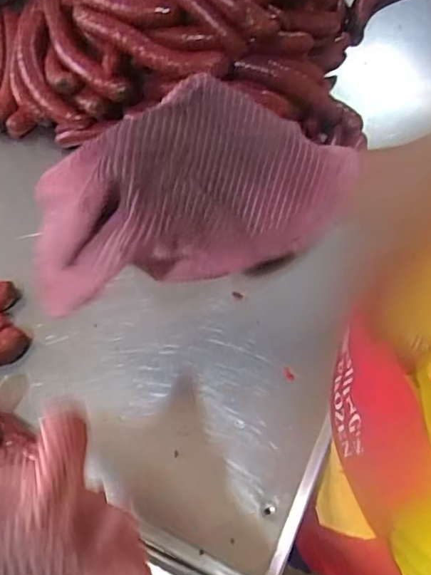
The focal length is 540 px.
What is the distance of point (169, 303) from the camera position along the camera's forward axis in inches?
32.07

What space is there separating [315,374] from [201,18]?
1.768 ft

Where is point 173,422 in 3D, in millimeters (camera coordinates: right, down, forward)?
(-57, 183, 747)

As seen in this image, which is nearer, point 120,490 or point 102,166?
point 102,166

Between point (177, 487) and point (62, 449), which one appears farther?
point (177, 487)

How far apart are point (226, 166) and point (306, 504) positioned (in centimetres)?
44.9

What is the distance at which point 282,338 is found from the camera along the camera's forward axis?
78.1cm

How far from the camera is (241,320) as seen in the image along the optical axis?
796mm

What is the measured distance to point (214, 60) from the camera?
2.581ft

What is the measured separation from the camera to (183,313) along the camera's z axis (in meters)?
0.808

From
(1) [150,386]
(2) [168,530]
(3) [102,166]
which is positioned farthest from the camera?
(1) [150,386]

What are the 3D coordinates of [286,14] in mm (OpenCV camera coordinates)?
(109, -420, 804)

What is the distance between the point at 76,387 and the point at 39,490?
327 millimetres

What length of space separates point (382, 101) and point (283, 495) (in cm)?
76.7

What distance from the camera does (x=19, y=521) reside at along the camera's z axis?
43.9cm

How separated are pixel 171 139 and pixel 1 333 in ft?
1.540

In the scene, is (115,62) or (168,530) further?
(115,62)

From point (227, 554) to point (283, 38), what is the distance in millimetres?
726

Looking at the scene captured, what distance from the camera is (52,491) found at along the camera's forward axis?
1.518ft

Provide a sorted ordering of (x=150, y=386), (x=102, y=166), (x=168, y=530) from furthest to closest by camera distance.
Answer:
(x=150, y=386)
(x=168, y=530)
(x=102, y=166)

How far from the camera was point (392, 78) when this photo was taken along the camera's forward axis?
104.2 cm

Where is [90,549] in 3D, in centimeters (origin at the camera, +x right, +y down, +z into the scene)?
(-10.2, 21.5, 45.7)

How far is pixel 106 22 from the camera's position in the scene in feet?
2.661
